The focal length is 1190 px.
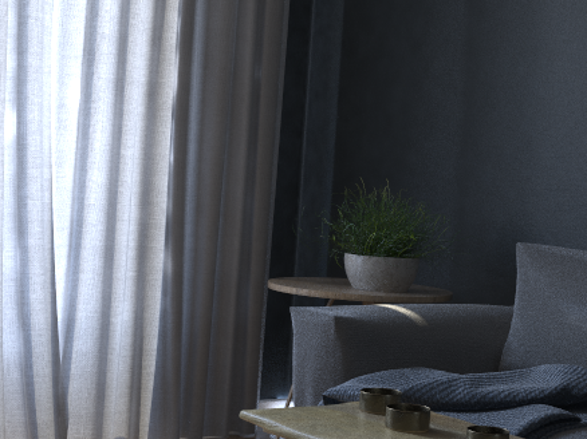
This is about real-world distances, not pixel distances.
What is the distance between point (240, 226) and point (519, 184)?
103cm

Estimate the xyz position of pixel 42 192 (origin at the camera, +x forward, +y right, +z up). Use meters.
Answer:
(3.79, -0.79, 0.09)

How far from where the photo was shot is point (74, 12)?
3855mm

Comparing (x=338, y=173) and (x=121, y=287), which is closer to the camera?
(x=121, y=287)

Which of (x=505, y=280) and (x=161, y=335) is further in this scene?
(x=161, y=335)

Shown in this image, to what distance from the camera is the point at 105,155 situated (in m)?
3.98

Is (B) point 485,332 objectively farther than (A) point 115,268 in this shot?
No

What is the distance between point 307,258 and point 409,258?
1.04 meters

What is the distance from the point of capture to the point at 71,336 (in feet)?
12.8

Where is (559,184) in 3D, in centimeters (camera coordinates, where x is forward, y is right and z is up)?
(367, 83, 11)

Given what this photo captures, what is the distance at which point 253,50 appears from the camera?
4239 millimetres

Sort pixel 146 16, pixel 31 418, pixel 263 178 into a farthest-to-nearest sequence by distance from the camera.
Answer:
pixel 263 178 → pixel 146 16 → pixel 31 418

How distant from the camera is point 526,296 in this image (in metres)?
3.28

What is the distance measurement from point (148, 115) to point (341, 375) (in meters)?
1.35

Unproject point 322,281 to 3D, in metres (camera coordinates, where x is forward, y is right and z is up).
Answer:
(3.91, 0.10, -0.20)

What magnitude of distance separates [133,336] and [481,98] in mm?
1427

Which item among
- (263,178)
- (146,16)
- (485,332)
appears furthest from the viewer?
(263,178)

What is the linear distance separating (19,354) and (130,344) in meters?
0.42

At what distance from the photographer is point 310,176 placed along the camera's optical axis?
15.3ft

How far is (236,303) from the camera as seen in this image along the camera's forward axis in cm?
427

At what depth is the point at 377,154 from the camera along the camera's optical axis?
4350 mm

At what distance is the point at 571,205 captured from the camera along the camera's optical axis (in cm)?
363

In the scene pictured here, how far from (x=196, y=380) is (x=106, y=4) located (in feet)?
4.39
